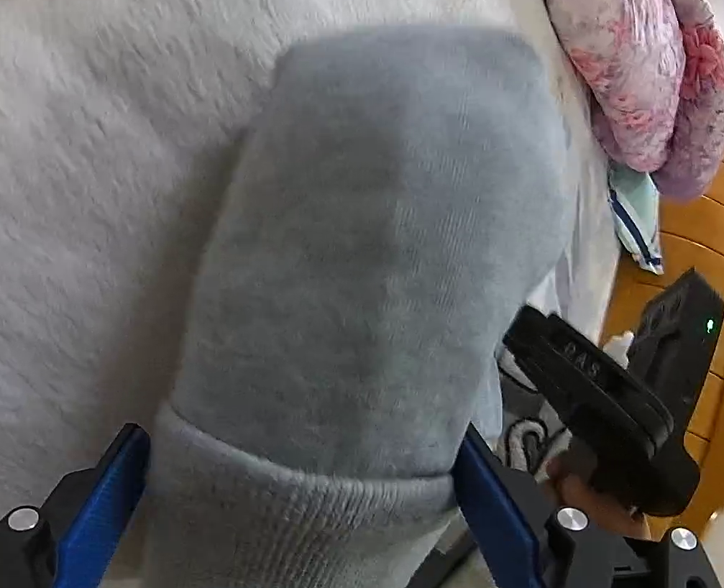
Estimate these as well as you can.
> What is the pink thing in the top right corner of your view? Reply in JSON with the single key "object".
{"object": "floral cushions or bedding"}
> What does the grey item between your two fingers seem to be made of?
Soft knitted fabric
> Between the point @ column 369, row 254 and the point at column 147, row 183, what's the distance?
77 mm
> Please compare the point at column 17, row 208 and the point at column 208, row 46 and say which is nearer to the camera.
The point at column 17, row 208
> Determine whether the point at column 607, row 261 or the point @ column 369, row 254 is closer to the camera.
The point @ column 369, row 254
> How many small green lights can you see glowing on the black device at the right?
There is one small green light on it.
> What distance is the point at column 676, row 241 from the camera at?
1119 mm
